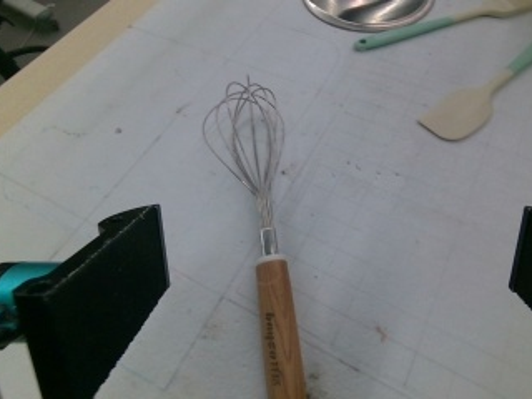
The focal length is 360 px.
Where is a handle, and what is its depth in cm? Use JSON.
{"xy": [276, 310], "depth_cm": 21.6}
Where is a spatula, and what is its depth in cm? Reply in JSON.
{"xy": [459, 113], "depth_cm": 31.2}
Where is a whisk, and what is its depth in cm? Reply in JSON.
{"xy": [241, 125], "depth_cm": 31.5}
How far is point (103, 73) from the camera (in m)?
0.35
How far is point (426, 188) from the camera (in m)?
0.28
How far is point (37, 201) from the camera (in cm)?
28.3
